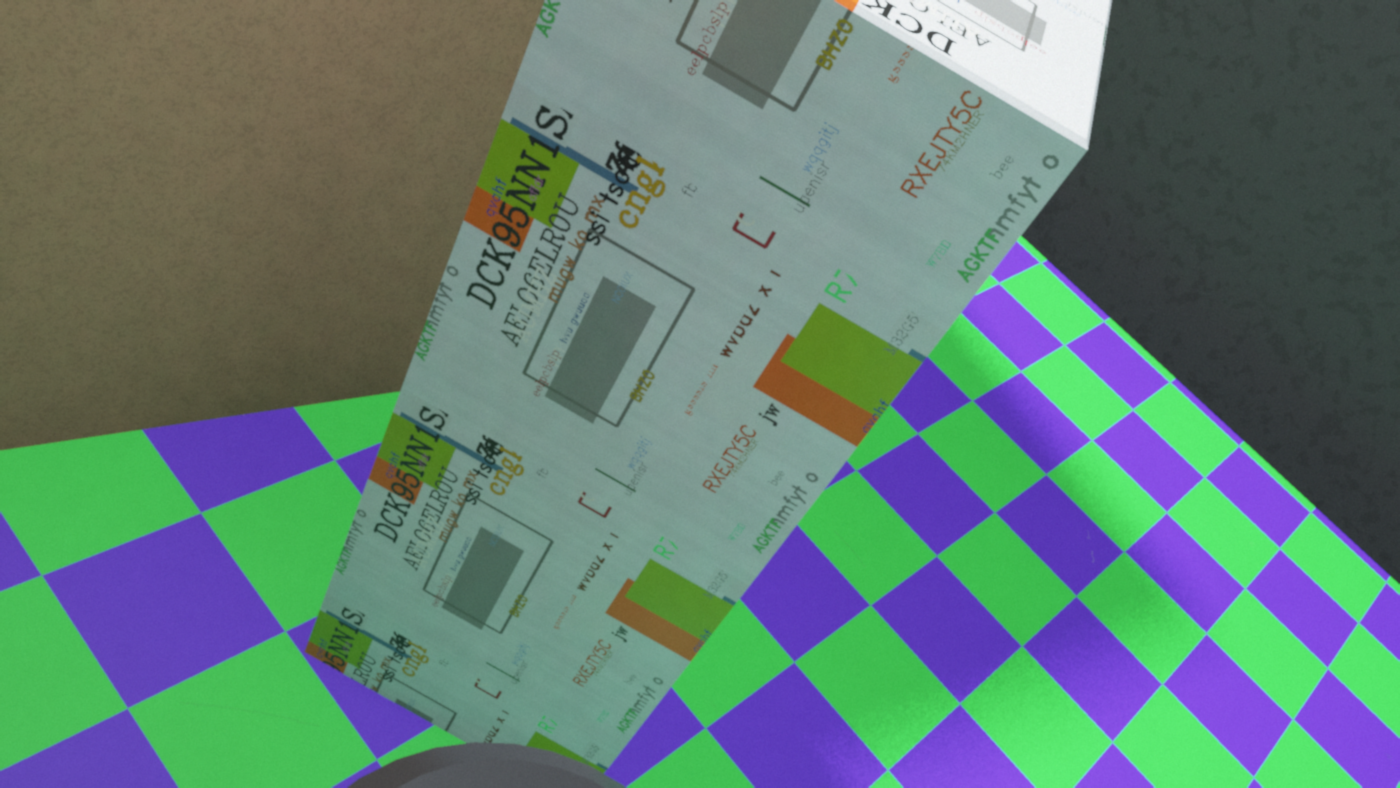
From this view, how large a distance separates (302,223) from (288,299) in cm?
2.4

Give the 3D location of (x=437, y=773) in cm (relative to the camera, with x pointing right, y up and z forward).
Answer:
(-2.8, -4.0, 13.2)

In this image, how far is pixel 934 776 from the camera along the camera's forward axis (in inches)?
13.05

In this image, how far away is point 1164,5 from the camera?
53.8 cm

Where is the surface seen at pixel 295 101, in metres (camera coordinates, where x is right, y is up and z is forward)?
(-0.081, 0.059, 0.250)

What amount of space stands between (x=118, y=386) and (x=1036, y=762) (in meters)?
0.259

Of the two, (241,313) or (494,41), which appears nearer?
(494,41)

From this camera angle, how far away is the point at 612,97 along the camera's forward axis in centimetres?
17.4

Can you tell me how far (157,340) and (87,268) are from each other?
3.0 centimetres

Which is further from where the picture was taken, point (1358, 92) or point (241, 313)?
point (1358, 92)

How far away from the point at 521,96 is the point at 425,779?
0.313ft

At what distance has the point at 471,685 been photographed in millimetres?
269

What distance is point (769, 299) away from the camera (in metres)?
0.186

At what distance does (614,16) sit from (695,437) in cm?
7.1

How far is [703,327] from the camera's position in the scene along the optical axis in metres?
0.193

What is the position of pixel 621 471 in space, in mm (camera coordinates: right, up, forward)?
(-14, -13, 216)

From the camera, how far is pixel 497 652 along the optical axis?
0.259m

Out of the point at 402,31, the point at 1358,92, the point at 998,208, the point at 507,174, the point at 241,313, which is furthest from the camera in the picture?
the point at 1358,92

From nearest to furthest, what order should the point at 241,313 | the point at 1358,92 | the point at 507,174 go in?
1. the point at 507,174
2. the point at 241,313
3. the point at 1358,92

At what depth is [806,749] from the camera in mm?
321

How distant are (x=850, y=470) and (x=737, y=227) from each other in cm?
22.8

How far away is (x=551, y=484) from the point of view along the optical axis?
22.4 cm

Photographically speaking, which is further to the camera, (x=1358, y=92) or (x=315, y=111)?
(x=1358, y=92)
